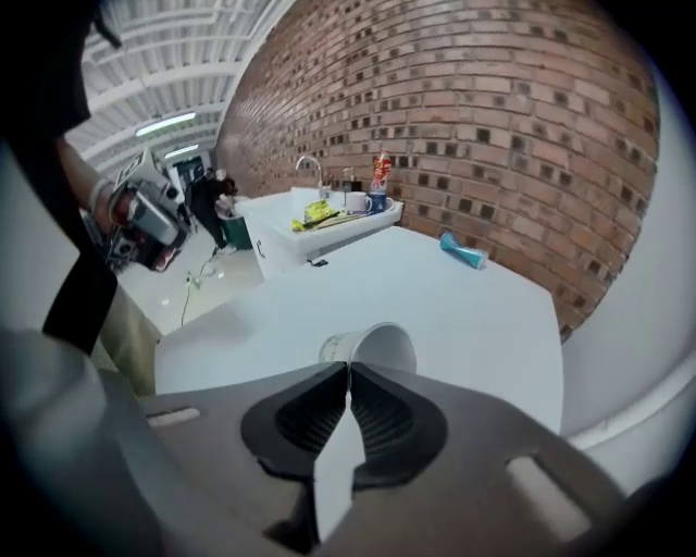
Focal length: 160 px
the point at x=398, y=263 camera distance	411 millimeters
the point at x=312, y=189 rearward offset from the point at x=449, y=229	484 millimeters
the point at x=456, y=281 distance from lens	356 millimeters
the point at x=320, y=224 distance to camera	496 millimeters
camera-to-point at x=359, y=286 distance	342 millimeters
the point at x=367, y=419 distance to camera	84 millimeters
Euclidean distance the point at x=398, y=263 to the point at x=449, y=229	338 millimeters
